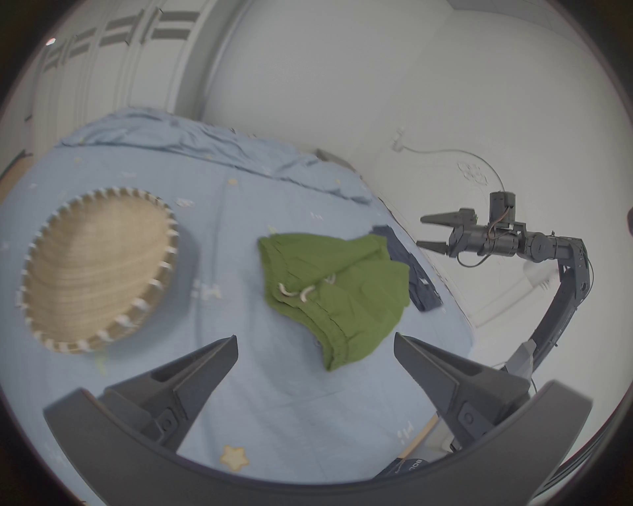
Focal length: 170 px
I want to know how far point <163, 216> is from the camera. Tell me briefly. The distance between the lens and point <163, 216> is 22.2 cm.
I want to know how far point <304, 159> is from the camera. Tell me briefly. The distance between the lens and point <304, 159> is 78.2 cm.
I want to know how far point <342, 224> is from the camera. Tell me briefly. The distance between the lens and point <342, 224> is 64.3 cm.
